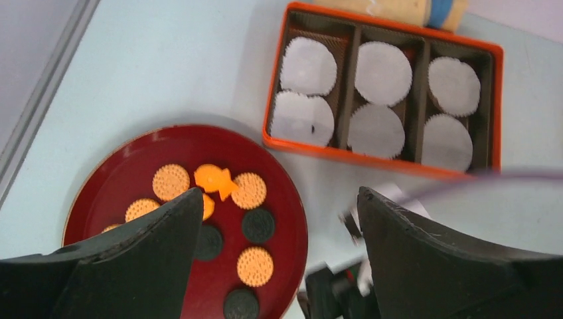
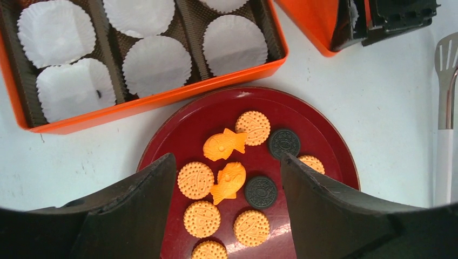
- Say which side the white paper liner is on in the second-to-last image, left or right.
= right
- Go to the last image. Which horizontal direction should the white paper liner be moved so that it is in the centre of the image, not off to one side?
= right
